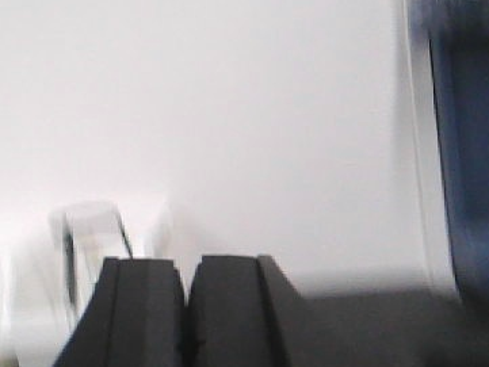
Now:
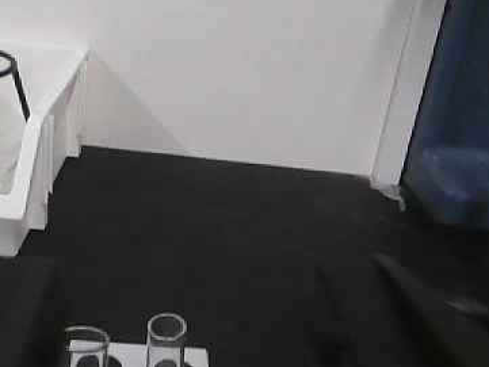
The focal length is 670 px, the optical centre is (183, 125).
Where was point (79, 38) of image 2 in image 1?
[162, 194]
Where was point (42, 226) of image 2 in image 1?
hidden
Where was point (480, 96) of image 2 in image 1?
[488, 178]
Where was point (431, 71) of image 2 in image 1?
[442, 166]
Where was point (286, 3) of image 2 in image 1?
[314, 137]
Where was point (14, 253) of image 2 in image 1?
hidden
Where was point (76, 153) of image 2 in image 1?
hidden
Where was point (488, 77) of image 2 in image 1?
out of view
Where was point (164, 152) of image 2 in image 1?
hidden
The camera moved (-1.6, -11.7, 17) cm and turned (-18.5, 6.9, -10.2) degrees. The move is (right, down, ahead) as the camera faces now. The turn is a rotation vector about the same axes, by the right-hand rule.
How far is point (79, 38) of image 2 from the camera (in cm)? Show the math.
Match in image 1: (162, 194)
Lens distortion: small
Without the rotation = (162, 194) rotated by (18.5, -6.9, 10.2) degrees = (86, -37)
Parallax in y = -37 − 38 = -75 px
Pixels from centre = -37 − 125 = -162 px
Depth = (focal length × move down − pixels from centre × move ahead) / parallax = (670 × (-11.7) − (-162) × 17) / (-75) = (-7839 − (-2754)) / (-75) = -5085 / (-75) = 67.8 cm
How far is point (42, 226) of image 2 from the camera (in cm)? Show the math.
Match in image 1: hidden, so can't triangulate
Depth ≈ 56.5 cm
